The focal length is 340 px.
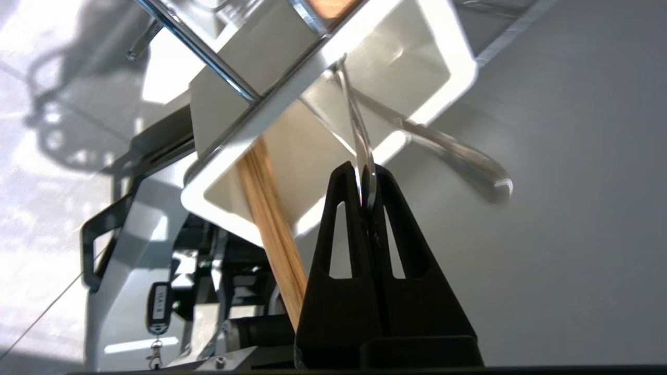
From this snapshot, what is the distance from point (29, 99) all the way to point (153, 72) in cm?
22.0

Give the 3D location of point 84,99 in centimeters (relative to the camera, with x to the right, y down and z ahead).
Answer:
(-47.3, -17.7, 63.8)

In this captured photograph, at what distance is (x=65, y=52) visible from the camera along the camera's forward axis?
604mm

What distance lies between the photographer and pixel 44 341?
883mm

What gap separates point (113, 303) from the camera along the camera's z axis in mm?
606

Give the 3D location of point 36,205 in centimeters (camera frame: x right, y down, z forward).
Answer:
(-62.4, 2.9, 70.5)

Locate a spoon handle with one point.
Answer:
(363, 151)

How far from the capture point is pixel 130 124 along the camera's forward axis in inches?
26.82

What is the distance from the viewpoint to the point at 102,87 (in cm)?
63.8

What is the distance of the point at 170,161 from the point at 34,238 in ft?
1.60

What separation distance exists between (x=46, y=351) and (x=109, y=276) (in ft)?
1.88

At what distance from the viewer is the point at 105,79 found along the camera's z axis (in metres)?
0.63

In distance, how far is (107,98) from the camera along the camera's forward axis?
64.9cm

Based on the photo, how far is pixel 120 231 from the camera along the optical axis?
55.5 cm

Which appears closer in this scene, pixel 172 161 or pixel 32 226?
pixel 172 161

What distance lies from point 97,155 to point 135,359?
0.43 metres
